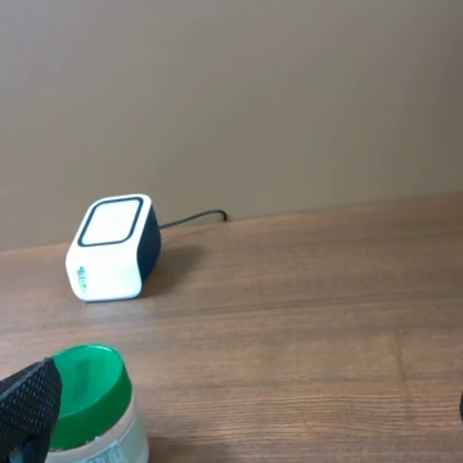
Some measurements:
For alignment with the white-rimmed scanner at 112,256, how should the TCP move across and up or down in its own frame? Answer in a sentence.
The gripper should go 172 millimeters to the left and 153 millimeters down.
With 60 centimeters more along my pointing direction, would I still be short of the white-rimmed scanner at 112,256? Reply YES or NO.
NO.
